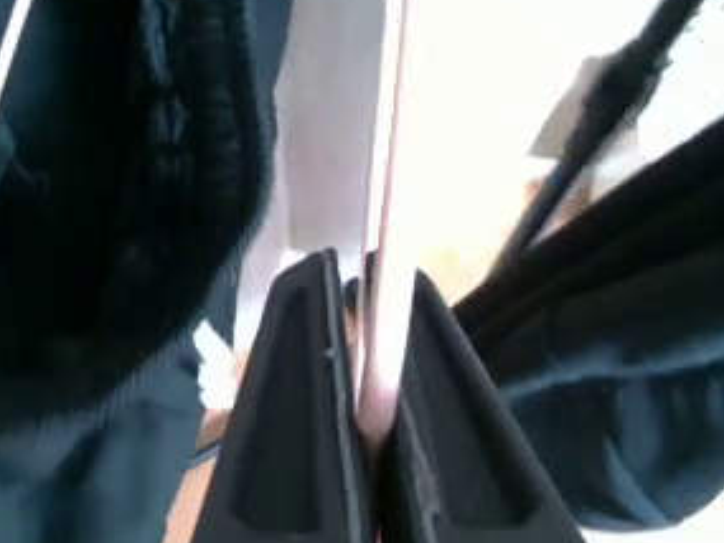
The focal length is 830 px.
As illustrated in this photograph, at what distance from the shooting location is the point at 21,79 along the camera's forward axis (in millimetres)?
255

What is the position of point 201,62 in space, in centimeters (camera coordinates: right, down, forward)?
(-4.9, -6.3, 25.1)

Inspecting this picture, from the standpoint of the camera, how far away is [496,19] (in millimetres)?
874

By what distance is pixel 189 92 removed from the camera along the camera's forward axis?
10.04 inches

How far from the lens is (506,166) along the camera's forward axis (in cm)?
117.9

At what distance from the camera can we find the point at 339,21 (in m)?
0.753

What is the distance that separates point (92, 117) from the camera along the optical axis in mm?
275

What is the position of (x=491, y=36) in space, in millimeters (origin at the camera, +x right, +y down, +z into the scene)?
(132, -246, 902)

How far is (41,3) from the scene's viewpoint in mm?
262

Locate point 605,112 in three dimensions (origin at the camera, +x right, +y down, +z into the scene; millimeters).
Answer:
(139, -91, 500)

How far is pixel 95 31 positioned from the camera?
0.281 meters

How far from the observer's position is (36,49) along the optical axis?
10.27 inches
